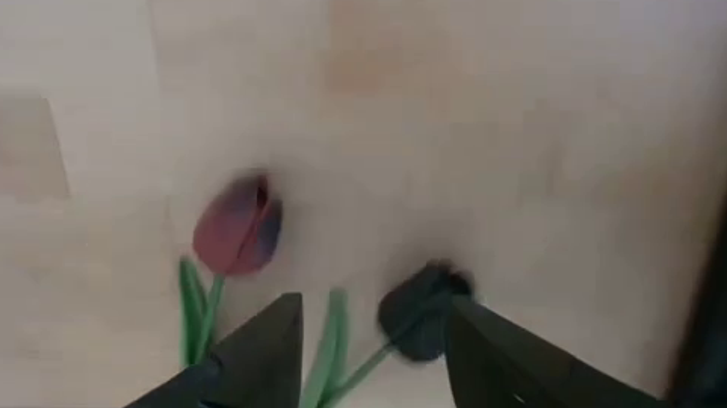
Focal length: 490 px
Input: how much do we translate the arm in the plane normal to the approach direction to target the near-black tulip near (416, 313)
(1) left: 25 mm; down: 52 mm
(2) right: 25 mm; up: 52 mm
(3) right: 25 mm; down: 52 mm
(4) left: 25 mm; up: 52 mm
Output: 3
Input: Which way is the dark red tulip near (238, 227), left or right of the gripper jaws?
(1) right
(2) left
Output: 2
Input: Along the gripper's forward direction, how far do the fingertips have left to the near-black tulip near (416, 313)?
(1) 87 mm
(2) 46 mm
(3) 164 mm
Output: 1
Input: Forward distance along the tool axis, fingertips to the dark red tulip near (238, 227)?
(1) 84 mm
(2) 138 mm
(3) 51 mm
Output: 1
